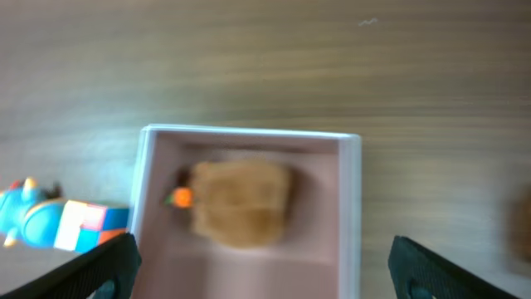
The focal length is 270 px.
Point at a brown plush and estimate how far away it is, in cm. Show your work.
Location: (241, 188)
Endpoints: (240, 160), (240, 247)
Apparent size = 247 - 160 = 87 px
Physical size ~ 8.0 cm
Depth = focal length * physical size / apparent size = 270 * 8.0 / 87 = 24.8 cm
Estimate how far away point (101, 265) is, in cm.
7.4
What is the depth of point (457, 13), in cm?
34.1
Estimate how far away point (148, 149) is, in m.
0.250
